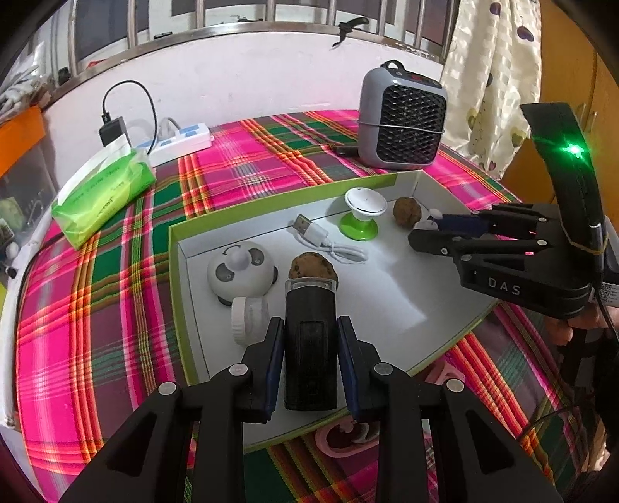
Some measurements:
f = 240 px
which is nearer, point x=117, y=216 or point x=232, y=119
point x=117, y=216
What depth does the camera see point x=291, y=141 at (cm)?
32.7 centimeters
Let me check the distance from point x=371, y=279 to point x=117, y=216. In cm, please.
27.6 centimeters
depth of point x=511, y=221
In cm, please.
13.4 centimeters
